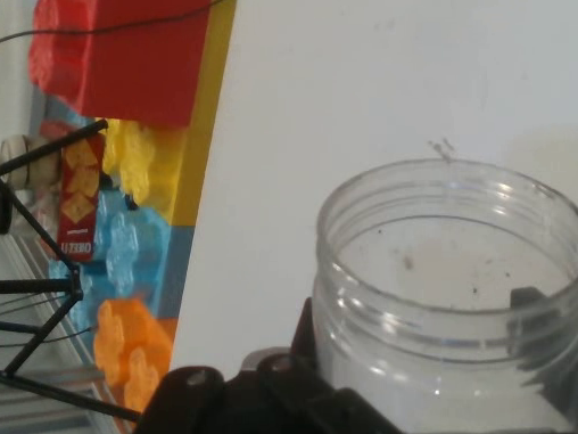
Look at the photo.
The range offset of pixel x=24, y=431 beyond the white table at pixel x=410, y=38 is 0.585 meters.
From the lens, pixel x=160, y=230 is about 0.985 meters away.
The distance of pixel x=211, y=340 from the white table at pixel x=410, y=38 is about 0.359 meters.
Looking at pixel x=184, y=58 and pixel x=211, y=340, the camera sits closer to pixel x=211, y=340.
